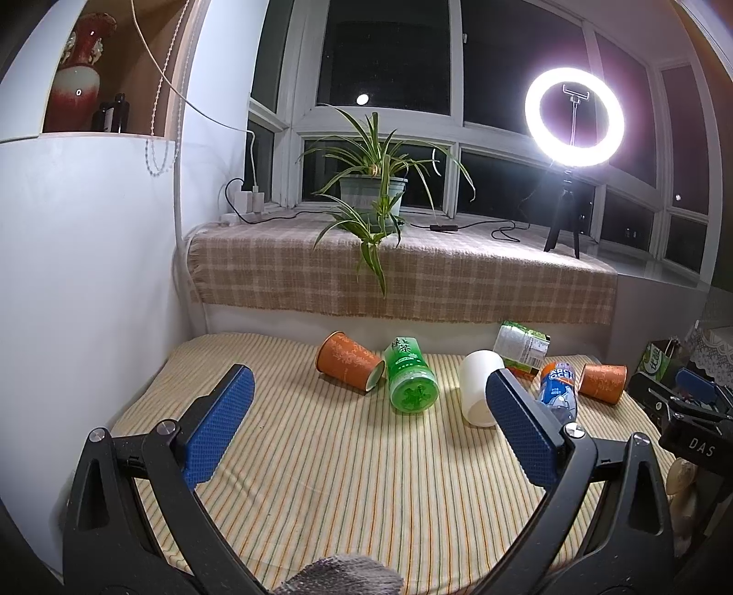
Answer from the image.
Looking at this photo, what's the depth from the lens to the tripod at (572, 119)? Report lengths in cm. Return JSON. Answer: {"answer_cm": 44.3}
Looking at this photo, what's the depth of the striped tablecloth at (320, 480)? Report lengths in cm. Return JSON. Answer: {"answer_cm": 25.1}
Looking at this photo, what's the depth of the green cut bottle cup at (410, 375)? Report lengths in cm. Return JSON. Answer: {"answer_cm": 34.4}
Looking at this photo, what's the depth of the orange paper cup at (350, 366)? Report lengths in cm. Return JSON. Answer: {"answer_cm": 38.6}
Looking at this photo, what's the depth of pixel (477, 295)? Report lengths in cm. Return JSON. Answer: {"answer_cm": 48.3}
